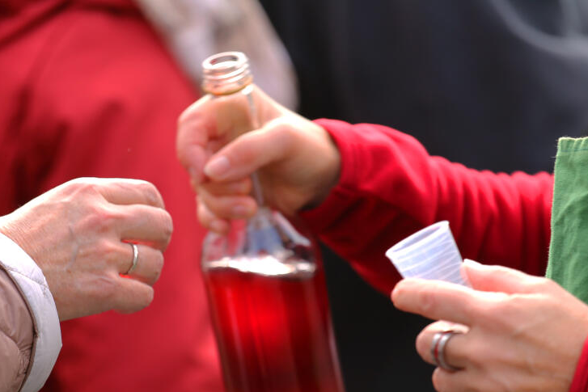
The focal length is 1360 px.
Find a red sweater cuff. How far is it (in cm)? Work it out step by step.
Position in the image: (345, 174)
Edges: (318, 233), (346, 123)
Size in pixels = √((346 - 318)² + (233 - 123)²) = 114 px
True size ≈ 8.4 cm
Depth = focal length · true size / size in pixels = 1360 · 8.4 / 114 = 100.2 cm
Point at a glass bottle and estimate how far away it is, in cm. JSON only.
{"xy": [274, 340], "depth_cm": 89.5}
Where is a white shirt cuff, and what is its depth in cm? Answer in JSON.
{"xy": [28, 289], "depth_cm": 81.4}
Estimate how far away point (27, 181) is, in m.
1.053
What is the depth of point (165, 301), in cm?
106.0
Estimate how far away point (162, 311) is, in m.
1.058
